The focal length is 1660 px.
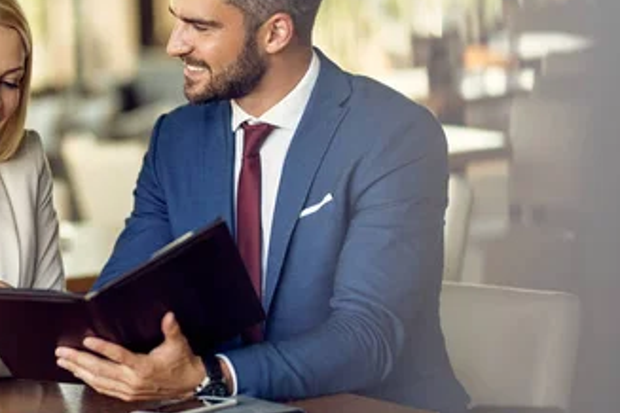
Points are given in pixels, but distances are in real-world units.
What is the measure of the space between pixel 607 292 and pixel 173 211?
2.84ft

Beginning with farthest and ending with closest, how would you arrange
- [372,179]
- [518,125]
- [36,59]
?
[36,59], [518,125], [372,179]

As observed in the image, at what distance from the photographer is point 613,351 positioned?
10.7ft

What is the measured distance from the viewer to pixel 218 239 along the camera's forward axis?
2307 mm

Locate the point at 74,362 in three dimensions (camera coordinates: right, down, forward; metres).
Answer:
(-0.35, 0.23, 2.47)

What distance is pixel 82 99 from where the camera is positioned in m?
10.7

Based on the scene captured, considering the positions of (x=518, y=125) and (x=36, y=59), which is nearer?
(x=518, y=125)

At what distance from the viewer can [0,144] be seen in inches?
118

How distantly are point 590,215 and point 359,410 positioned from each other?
103 centimetres

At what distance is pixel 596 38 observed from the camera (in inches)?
129

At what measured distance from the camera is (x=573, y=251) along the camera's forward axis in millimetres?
3391

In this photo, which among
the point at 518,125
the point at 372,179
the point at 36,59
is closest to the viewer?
the point at 372,179

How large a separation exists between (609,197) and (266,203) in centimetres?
72

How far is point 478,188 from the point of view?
3781 mm

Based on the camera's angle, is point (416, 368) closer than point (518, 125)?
Yes

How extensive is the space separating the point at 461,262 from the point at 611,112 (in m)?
0.61

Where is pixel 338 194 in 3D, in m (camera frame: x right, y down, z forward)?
(0.05, -0.02, 2.91)

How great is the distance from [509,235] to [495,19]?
0.48m

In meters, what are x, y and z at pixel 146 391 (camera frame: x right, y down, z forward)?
(-0.24, 0.28, 2.48)

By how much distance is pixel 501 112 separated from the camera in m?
3.72

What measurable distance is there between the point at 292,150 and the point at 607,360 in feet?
2.59

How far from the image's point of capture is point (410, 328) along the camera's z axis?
9.55ft

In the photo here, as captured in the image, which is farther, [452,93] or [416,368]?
[452,93]
